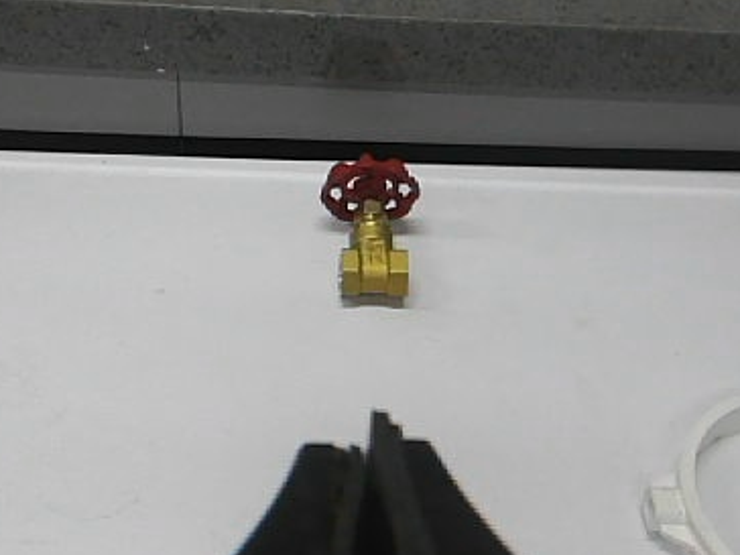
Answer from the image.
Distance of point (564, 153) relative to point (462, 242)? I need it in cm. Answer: about 10.7 cm
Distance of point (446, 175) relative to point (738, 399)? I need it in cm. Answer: about 21.8 cm
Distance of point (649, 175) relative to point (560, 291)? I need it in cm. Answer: about 12.6 cm
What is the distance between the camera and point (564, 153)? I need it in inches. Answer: about 23.8 in
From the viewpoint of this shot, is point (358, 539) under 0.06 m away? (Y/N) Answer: N
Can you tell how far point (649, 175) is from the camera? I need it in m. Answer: about 0.599 m
